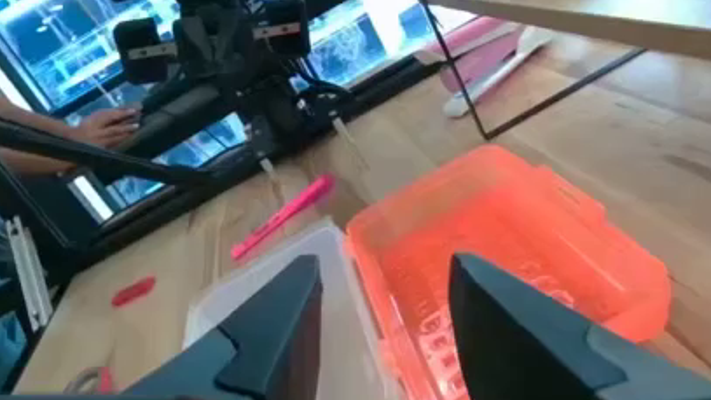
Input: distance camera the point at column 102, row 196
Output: approx. 0.887 meters
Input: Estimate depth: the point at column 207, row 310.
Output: approx. 0.469 meters
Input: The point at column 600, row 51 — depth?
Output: approx. 0.560 meters
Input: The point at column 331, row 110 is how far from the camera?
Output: approx. 0.779 meters
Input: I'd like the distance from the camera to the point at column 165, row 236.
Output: approx. 0.745 meters
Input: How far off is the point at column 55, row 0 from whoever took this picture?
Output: approx. 2.495 meters
